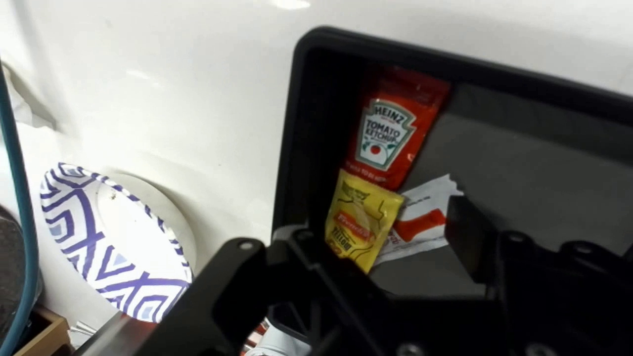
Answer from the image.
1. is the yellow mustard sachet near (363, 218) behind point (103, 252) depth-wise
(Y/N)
N.
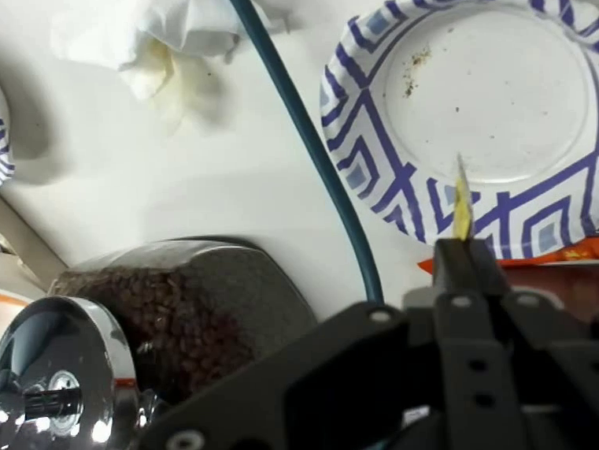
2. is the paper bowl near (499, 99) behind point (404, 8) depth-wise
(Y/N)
Y.
